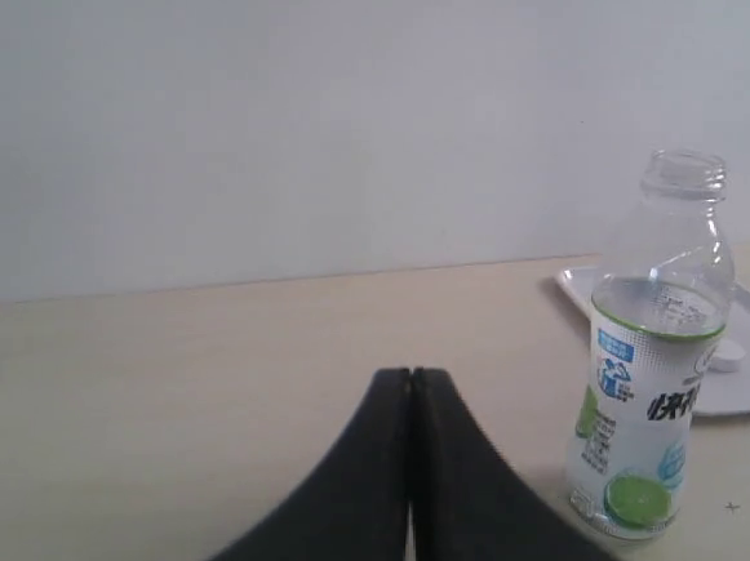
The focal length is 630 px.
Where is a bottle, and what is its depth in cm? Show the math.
Position in the image: (664, 285)
Opposite edges: (602, 530), (698, 154)
Apparent size = √((698 - 602)² + (530 - 154)²) = 388 px
Actual size ≈ 22.3 cm
Distance = focal length × actual size / apparent size = 630 × 22.3 / 388 = 36.2 cm
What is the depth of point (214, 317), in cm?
61.3
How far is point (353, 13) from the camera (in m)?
0.585
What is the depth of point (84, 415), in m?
0.476
